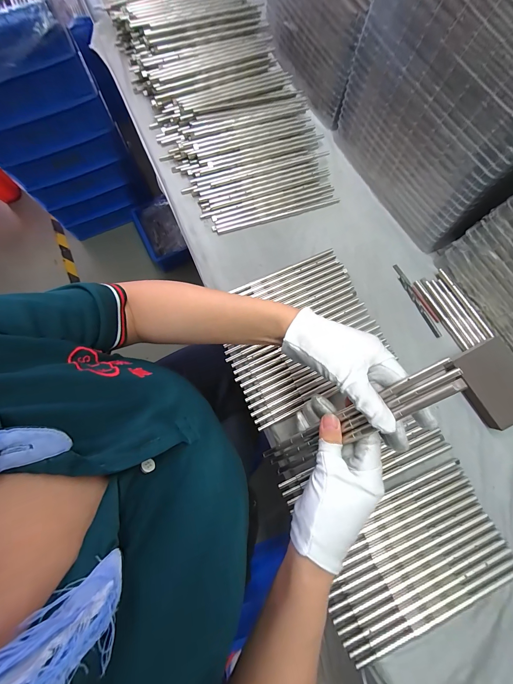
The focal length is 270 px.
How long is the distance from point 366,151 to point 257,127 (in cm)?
19.1

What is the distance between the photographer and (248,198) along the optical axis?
449mm

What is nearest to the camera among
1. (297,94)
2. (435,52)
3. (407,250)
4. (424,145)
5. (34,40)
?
(435,52)

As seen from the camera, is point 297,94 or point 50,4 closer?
point 297,94

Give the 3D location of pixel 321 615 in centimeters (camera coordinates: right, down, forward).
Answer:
(5.2, 21.5, 22.5)

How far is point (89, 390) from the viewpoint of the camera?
214 millimetres

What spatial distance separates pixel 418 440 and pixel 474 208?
0.309m

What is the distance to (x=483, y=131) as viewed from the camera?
0.285m

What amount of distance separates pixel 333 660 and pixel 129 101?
1.179 metres

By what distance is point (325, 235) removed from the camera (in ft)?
1.428

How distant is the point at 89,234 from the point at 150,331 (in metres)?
1.248

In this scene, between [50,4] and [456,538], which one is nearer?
[456,538]

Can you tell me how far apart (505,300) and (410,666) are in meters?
0.426

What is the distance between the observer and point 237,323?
288 mm

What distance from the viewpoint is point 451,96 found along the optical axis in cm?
29.7

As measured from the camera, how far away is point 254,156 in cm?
45.6

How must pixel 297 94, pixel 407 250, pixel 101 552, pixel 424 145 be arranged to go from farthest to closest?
pixel 297 94
pixel 407 250
pixel 424 145
pixel 101 552

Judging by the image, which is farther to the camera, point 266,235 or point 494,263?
point 266,235

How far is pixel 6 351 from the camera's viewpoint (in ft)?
0.647

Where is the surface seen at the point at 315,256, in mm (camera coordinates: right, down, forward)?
(94, -137, 425)

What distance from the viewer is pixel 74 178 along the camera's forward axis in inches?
40.68

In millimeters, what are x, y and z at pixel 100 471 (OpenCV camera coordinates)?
(-94, 78, 172)

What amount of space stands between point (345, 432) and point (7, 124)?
1254 mm
